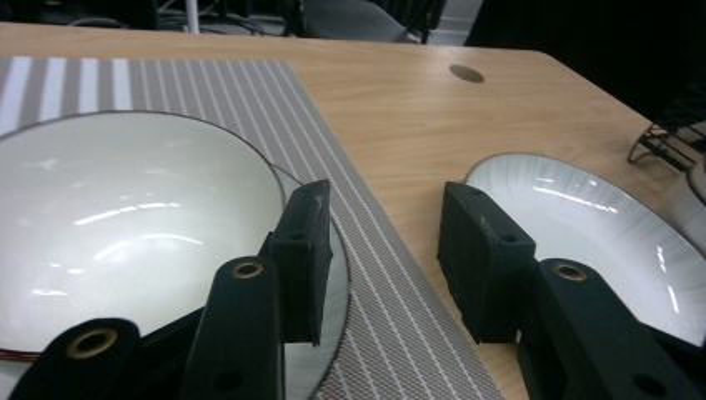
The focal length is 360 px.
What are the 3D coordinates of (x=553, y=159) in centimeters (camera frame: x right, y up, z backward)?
(15.8, 3.3, -28.5)

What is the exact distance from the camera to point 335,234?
7.67 inches

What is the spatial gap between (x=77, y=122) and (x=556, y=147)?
418mm

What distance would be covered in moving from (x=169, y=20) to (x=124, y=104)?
5.735ft

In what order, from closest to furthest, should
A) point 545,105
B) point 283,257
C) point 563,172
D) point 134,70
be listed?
1. point 283,257
2. point 563,172
3. point 134,70
4. point 545,105

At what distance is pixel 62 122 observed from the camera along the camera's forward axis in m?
0.150

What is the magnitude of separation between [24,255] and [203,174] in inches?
2.94

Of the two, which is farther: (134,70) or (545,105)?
(545,105)

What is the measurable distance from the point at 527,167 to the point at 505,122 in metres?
0.146

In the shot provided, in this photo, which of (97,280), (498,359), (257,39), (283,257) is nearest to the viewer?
(283,257)

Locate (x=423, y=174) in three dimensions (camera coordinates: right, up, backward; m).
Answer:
(0.059, 0.022, -0.305)

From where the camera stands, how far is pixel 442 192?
29.3cm

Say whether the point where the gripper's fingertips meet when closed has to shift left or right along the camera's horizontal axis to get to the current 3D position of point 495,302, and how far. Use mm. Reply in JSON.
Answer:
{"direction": "right", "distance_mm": 19}

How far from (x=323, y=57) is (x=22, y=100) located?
28.0cm

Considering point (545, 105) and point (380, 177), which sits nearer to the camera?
point (380, 177)

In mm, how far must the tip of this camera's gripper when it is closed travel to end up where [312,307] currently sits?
43

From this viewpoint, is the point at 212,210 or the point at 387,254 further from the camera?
the point at 387,254

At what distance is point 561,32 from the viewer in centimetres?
140.8

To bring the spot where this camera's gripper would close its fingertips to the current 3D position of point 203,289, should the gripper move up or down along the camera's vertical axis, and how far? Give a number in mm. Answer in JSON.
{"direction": "down", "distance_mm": 37}

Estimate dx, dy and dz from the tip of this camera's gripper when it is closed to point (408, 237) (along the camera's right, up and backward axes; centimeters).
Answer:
(2.9, -1.8, -13.6)

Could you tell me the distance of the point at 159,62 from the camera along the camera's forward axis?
33.6 centimetres

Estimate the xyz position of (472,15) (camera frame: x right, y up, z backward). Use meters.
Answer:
(0.862, 1.342, -2.610)

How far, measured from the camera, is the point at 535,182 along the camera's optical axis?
28.6cm

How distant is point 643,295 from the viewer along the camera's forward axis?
0.801ft

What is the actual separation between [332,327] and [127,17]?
67.59 inches

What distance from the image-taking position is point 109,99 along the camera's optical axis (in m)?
0.282

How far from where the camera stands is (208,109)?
0.302 metres
